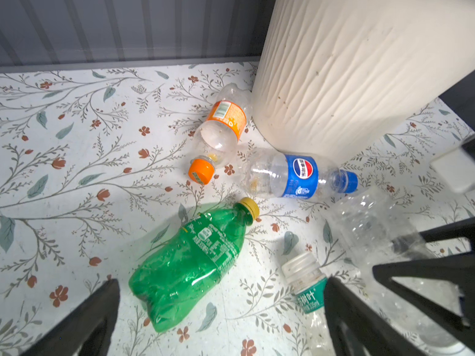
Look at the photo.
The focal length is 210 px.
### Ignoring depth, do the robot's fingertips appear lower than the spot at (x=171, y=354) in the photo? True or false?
false

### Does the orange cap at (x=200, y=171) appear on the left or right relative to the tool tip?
left

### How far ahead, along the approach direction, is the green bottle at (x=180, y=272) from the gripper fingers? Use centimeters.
around 7.4 cm

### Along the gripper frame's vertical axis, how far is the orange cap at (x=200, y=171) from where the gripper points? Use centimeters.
2.4 cm down

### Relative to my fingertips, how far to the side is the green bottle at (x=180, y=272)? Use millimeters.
36 mm left

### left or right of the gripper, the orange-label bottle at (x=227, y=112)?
right

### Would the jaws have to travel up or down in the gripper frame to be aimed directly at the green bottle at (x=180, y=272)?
down

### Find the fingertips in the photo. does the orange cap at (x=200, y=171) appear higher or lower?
higher

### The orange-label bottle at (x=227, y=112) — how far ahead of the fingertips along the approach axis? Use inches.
around 8.9 in

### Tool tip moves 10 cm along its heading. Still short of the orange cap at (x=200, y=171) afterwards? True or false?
true

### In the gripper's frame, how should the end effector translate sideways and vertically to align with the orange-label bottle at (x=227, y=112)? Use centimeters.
1.3 cm right / 3.0 cm up

